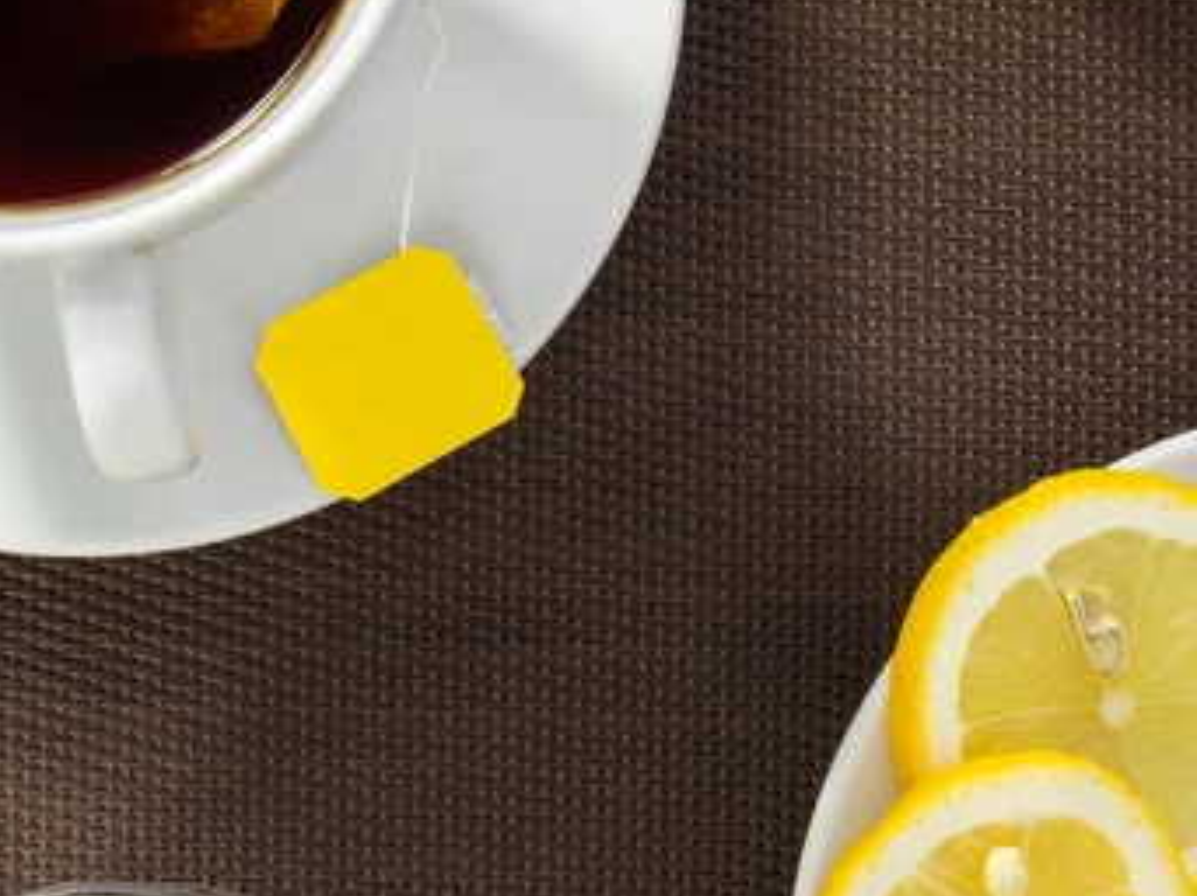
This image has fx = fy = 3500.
Input: From this vantage point, how far off is the spot at pixel (278, 841) in centimeters?
Output: ~49.1 cm
Input: Depth of the cup handle near (131, 362) from the viewer in centimeters?
Output: ~38.9 cm
Input: Judging from the image, how far is the yellow paper tag near (390, 372) from the cup handle near (131, 362) in centimeters?
Output: ~5.5 cm
Input: Tell me the distance between the camera and the yellow paper tag near (390, 372). I need it in centimeters.
Output: ~43.6 cm
Input: Which is farther away in this picture, the spot at pixel (890, 54) or the spot at pixel (57, 40)?
Output: the spot at pixel (890, 54)
